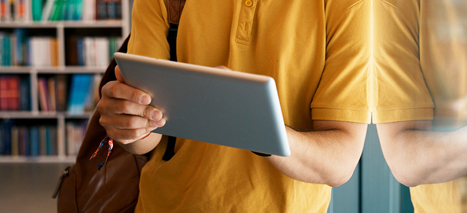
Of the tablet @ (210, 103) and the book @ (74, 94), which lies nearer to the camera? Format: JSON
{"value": "tablet"}
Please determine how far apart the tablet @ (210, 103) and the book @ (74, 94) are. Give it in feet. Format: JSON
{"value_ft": 10.1}
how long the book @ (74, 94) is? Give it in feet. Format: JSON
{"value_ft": 0.8}
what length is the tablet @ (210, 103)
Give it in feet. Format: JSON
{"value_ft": 0.8}
